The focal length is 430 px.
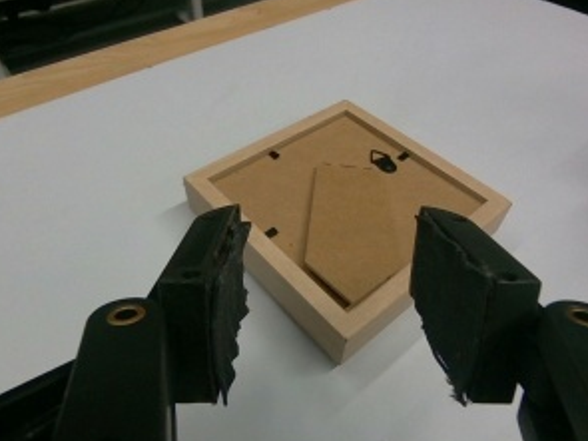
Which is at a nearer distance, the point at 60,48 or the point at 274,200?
the point at 274,200

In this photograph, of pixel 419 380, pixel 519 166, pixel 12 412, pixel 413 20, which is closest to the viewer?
pixel 12 412

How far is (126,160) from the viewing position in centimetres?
27.9

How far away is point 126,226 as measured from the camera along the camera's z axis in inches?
9.49

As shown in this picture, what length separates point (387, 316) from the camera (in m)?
0.187

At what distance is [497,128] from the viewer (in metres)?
0.315

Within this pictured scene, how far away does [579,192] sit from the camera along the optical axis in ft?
0.894

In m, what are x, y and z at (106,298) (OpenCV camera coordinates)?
(-0.092, 0.038, 0.210)

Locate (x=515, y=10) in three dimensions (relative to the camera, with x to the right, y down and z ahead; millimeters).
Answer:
(235, -222, 462)

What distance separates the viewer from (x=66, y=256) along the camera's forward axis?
22.6 cm

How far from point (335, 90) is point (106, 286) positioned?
225 millimetres

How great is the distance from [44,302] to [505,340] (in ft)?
0.681

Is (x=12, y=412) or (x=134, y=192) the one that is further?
(x=134, y=192)

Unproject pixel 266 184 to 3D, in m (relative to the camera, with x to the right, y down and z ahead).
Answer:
(-0.015, -0.019, 0.228)

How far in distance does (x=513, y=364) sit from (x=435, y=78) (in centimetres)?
33.0

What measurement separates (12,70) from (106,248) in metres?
1.614

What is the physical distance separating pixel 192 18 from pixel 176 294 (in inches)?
75.15

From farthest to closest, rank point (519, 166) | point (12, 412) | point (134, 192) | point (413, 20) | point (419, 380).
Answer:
point (413, 20), point (519, 166), point (134, 192), point (419, 380), point (12, 412)

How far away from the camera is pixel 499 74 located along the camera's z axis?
1.208ft

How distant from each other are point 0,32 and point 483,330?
2.086 meters

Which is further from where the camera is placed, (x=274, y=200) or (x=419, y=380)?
(x=274, y=200)

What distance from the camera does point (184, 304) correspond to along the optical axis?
0.070 meters

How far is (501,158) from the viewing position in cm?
29.2
